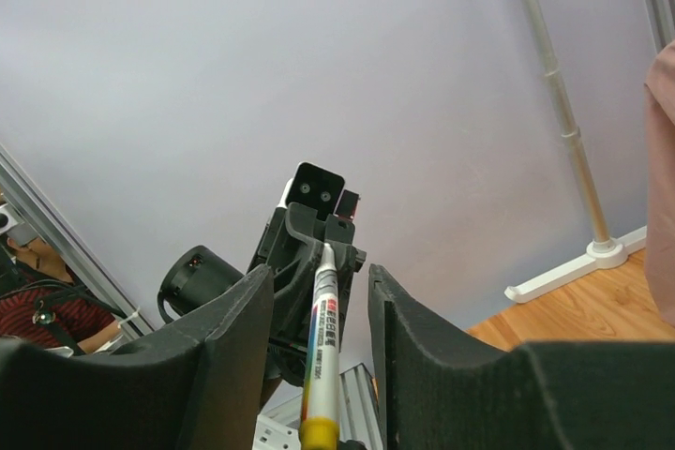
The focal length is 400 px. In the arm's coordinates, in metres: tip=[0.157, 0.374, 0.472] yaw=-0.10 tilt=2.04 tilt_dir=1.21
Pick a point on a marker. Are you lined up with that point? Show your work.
Marker: at (319, 430)
Spot straight below the gripper: (333, 298)
Gap right in the picture ≈ -0.005 m
Gap up in the picture ≈ -0.058 m
Picture right, in the arm's axes = (cos(yaw), sin(yaw)) = (cos(-0.10), sin(-0.10)) = (0.995, -0.100)
Picture up, in the arm's axes = (-sin(yaw), cos(yaw)) = (0.100, 0.995)
Move = gap right × picture right + gap up × picture up = -0.005 × (0.995, -0.100) + (-0.058) × (0.100, 0.995) = (-0.011, -0.057) m
Goal = tip + move = (0.157, 0.374) + (-0.011, -0.057) = (0.146, 0.317) m
Length of the move = √((-0.011)² + (-0.057)²) = 0.058 m
Lined up (within 0.02 m)? 0.058 ≥ 0.02, so no
